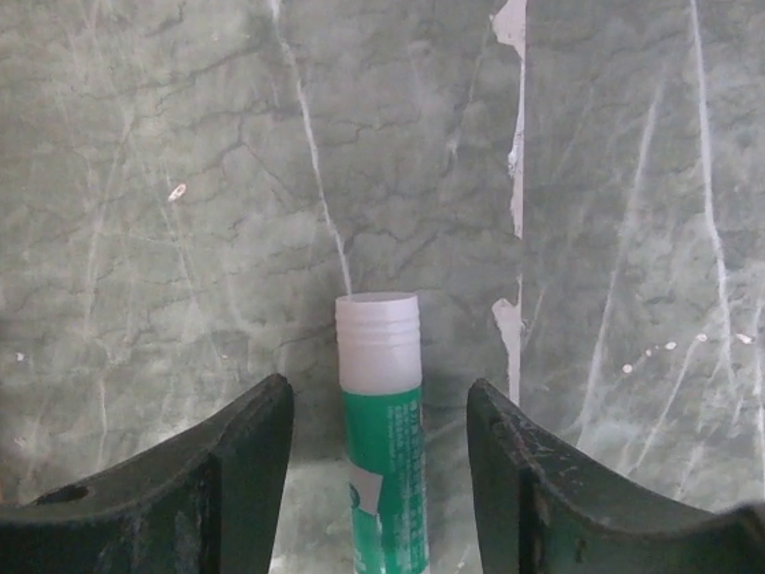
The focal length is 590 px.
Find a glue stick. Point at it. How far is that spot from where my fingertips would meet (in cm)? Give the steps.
Where the fingertips would meet: pixel (379, 385), depth ≈ 14.9 cm
Glue stick: pixel (378, 318), depth ≈ 13.4 cm
Ahead = object depth - fingertip depth = 13.4 - 14.9 = -1.5 cm
Right of the fingertips ≈ 0.0 cm
Down from the fingertips ≈ -1.7 cm
Straight-line distance = sqrt(ahead^2 + right^2 + down^2) = sqrt((-1.5)^2 + 0.0^2 + (-1.7)^2) = 2.3 cm
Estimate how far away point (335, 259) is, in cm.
14.9
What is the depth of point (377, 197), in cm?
14.7
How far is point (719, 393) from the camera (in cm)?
16.1
